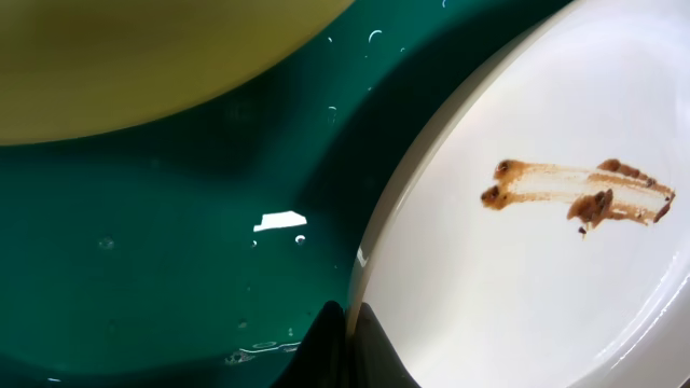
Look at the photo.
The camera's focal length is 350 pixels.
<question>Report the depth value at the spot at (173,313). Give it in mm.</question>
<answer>It's about 125mm away.</answer>
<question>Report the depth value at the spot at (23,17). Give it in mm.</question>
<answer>It's about 74mm away.</answer>
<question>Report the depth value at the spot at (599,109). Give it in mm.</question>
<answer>It's about 112mm away.</answer>
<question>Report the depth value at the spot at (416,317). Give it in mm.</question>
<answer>It's about 119mm away.</answer>
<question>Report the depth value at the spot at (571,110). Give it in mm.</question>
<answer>It's about 109mm away.</answer>
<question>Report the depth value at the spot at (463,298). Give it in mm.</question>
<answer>It's about 125mm away.</answer>
